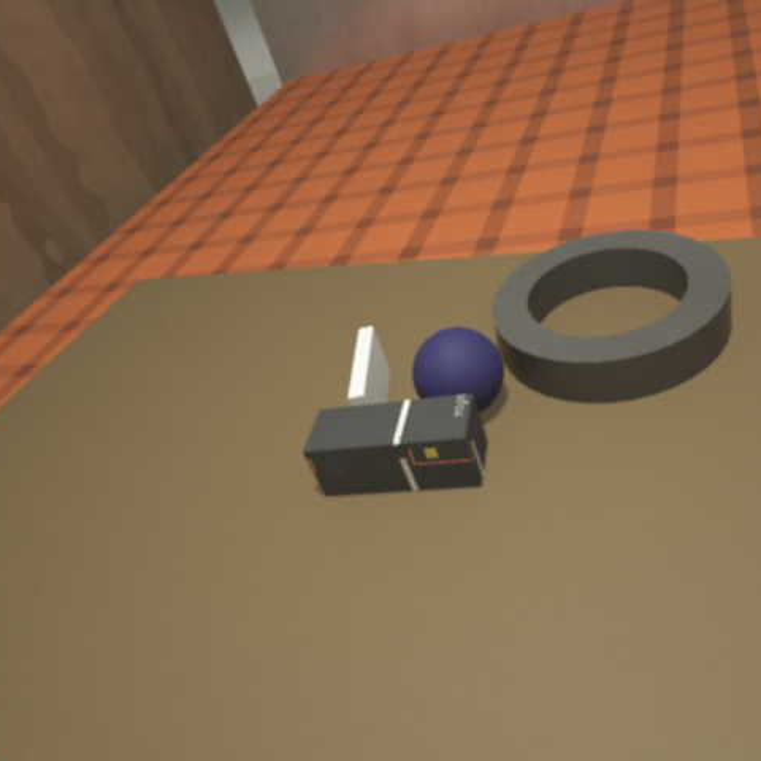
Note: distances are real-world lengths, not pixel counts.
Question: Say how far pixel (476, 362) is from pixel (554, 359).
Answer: 3.5cm.

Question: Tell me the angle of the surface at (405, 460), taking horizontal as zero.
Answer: 90°.

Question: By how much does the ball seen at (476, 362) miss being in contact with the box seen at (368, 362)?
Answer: 2.1cm.

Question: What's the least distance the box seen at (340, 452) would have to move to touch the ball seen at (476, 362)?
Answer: 0.4cm.

